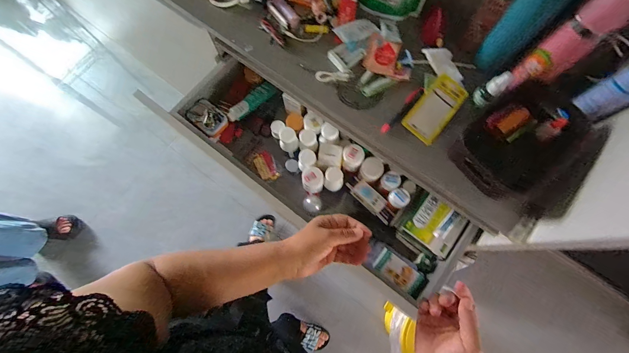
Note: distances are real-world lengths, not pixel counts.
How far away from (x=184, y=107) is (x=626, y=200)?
0.901 m

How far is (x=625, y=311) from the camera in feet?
1.158

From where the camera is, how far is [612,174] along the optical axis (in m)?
0.449

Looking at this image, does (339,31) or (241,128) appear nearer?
(339,31)

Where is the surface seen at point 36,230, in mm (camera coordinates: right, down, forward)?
(-1317, 257, 1271)

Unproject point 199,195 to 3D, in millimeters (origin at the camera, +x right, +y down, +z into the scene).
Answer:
(-671, 110, 1567)

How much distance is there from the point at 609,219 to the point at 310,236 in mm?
500

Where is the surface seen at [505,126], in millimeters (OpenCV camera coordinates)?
(348, -90, 487)

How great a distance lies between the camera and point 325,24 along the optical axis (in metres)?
0.564

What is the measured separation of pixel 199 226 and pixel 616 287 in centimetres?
161.1

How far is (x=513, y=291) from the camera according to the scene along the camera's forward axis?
0.500m

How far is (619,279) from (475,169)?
0.232 metres

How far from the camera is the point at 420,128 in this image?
20.04 inches

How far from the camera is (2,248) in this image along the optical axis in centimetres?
114.7

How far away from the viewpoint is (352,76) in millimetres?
538

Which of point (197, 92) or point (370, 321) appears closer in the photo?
point (197, 92)

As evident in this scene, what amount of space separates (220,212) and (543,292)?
4.826ft

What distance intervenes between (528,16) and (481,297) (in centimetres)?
52.1

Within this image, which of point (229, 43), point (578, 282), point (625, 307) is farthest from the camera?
point (229, 43)

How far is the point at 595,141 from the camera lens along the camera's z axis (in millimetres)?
475

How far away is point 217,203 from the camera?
157.7 cm

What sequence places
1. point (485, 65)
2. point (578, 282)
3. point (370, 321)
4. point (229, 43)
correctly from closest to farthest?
point (578, 282)
point (485, 65)
point (229, 43)
point (370, 321)
